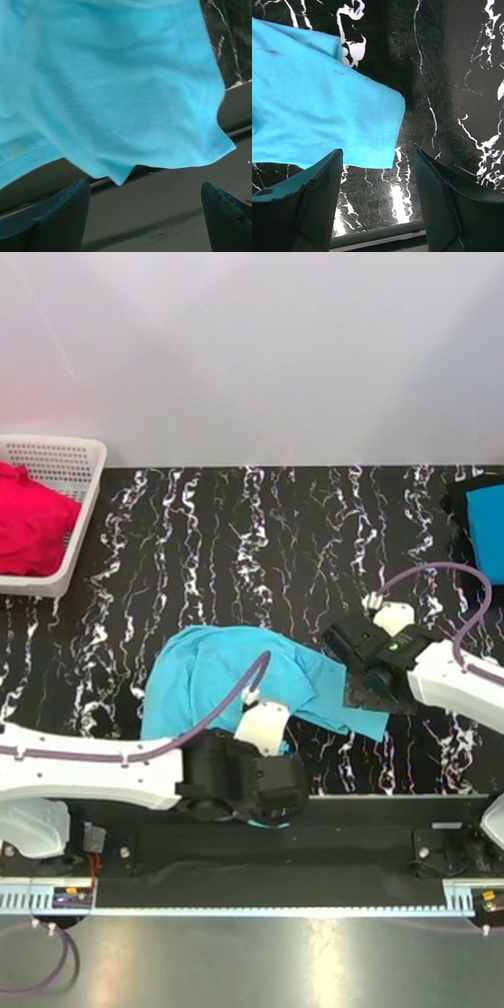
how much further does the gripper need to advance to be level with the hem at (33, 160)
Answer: 1.7 in
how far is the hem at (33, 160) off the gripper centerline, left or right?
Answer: left by 3.4 in
